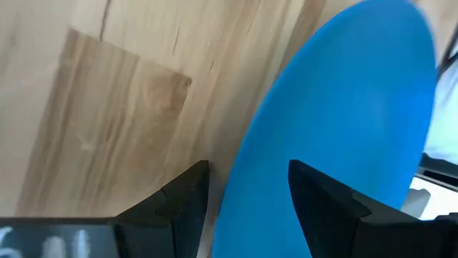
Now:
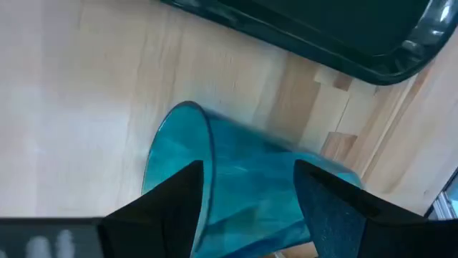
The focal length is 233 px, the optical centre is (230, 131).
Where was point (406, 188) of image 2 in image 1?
hidden
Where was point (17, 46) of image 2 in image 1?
out of view
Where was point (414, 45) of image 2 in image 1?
out of view
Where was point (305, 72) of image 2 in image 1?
out of view
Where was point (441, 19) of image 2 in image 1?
out of view
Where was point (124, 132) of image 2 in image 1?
out of view
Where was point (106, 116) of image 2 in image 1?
out of view
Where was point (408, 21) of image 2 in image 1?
out of view
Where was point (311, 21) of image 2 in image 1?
out of view
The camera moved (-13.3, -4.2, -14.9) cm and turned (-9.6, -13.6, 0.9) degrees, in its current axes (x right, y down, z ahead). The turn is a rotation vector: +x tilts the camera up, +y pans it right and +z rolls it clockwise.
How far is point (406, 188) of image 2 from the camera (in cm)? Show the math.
Match in image 1: hidden, so can't triangulate
Depth by eye ~ 34.6 cm
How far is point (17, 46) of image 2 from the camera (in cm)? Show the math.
Match in image 1: out of view, so can't triangulate
Depth by eye ~ 11.2 cm
